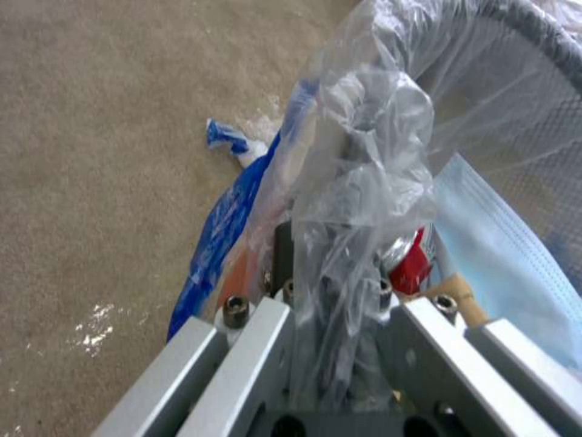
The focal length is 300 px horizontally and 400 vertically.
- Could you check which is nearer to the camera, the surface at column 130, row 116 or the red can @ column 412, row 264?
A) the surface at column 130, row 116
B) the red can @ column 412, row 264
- B
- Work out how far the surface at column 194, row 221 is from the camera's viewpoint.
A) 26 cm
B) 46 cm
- B
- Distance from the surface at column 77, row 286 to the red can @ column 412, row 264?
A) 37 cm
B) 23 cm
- A
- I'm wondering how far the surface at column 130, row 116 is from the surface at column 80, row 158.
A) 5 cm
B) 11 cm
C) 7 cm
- B
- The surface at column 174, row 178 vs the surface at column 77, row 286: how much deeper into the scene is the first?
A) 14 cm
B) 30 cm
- A
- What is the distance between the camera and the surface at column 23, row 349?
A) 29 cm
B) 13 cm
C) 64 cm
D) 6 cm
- A
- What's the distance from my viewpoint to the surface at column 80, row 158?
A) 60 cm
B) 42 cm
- B
